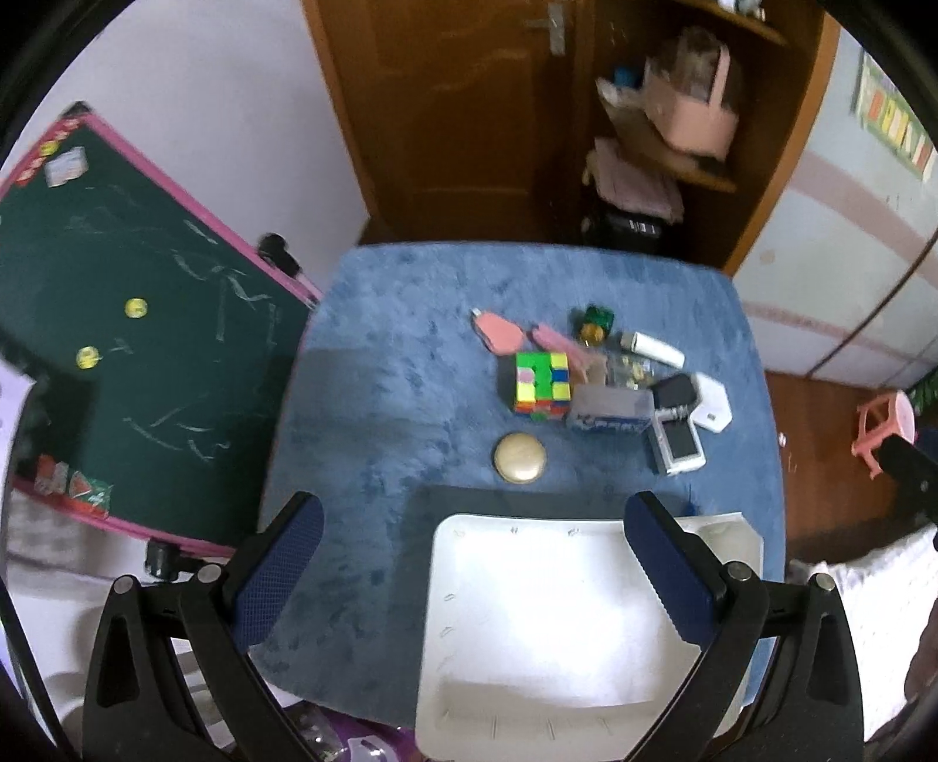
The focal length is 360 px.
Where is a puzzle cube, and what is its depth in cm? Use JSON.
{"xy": [542, 374], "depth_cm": 36.4}
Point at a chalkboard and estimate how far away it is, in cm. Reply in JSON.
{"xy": [164, 427], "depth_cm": 36.8}
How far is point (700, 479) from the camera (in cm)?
34.8
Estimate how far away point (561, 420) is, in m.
0.395
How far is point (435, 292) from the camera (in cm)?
48.4
